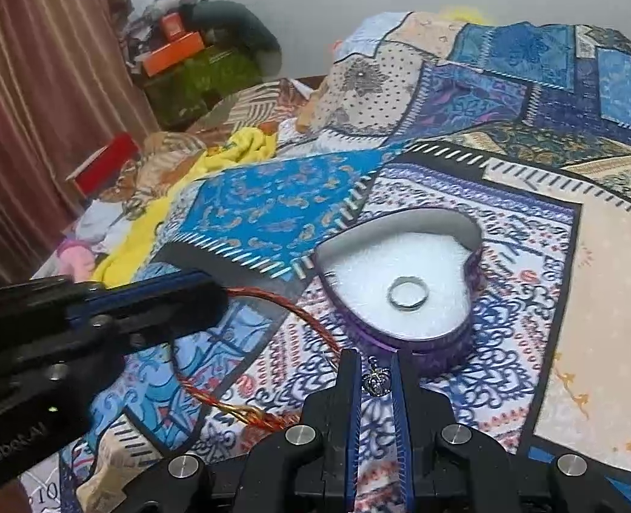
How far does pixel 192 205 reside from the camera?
1.391 ft

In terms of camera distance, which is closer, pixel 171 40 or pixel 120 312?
pixel 120 312

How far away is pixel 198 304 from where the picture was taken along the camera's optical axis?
0.12m

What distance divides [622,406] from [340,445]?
167 mm

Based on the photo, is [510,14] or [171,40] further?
[171,40]

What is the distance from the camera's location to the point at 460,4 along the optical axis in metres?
1.13

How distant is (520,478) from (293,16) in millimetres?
1881

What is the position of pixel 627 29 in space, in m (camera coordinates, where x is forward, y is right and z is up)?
(0.803, 1.078, 0.858)

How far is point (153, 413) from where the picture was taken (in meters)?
0.22

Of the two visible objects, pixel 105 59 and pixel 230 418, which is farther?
pixel 105 59

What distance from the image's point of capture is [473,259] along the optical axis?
0.639 ft

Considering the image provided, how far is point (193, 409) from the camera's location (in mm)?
212

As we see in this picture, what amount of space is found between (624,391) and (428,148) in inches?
9.84

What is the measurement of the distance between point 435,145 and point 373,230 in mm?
134

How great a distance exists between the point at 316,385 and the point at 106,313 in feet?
0.40

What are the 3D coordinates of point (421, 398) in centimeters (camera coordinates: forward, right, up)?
(8.8, 2.6, -3.7)

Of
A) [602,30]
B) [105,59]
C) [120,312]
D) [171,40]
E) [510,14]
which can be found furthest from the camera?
[105,59]

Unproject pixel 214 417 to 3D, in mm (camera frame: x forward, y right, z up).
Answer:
(203, -63, -94)

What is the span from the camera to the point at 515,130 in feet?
1.01

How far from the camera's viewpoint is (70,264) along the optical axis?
27.75 inches

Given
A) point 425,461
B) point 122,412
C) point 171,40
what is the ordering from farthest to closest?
point 171,40 > point 122,412 > point 425,461

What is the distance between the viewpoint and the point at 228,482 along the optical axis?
0.07 metres

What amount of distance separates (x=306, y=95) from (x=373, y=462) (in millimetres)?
1049
